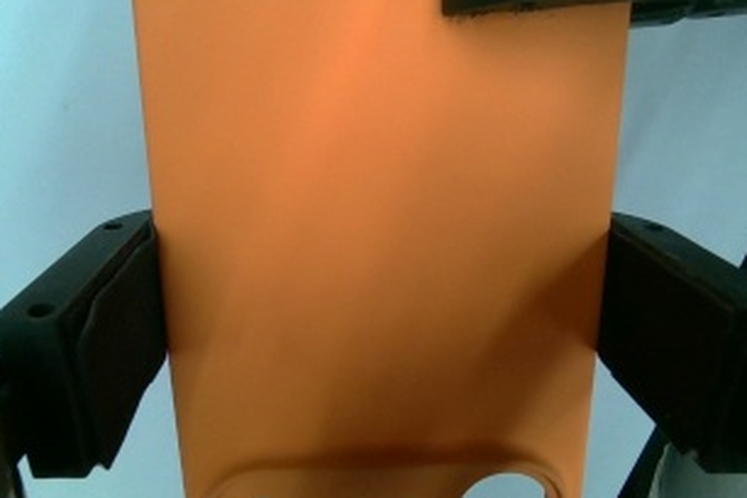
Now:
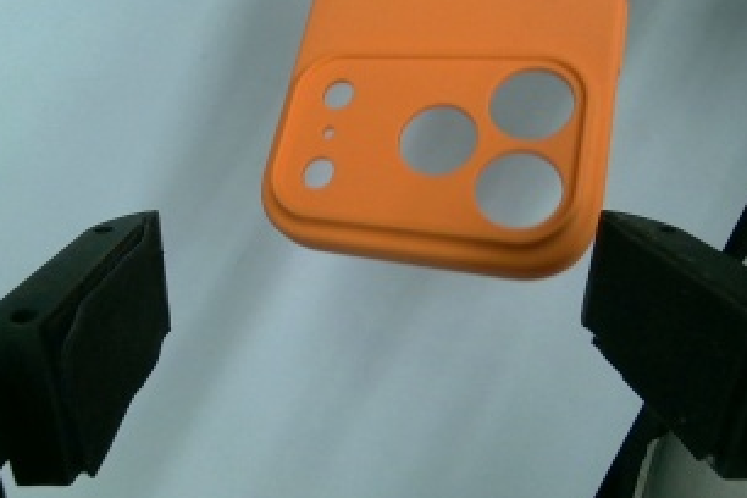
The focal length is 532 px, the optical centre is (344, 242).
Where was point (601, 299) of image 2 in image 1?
on the gripper
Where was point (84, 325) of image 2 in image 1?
on the gripper
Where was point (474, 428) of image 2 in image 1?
hidden
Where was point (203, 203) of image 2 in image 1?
hidden
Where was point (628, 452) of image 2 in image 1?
[642, 457]
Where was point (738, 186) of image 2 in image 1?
out of view
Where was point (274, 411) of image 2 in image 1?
hidden
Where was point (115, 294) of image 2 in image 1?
on the gripper
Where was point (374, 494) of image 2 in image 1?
out of view
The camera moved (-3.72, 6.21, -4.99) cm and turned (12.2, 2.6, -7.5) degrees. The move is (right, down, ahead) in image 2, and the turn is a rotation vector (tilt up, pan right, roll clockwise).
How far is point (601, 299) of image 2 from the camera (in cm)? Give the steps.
Same point in image 1: it moves with the camera, so can't triangulate
Depth ≈ 9.5 cm
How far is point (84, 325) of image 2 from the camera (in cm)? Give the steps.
Same point in image 1: it moves with the camera, so can't triangulate
Depth ≈ 7.2 cm
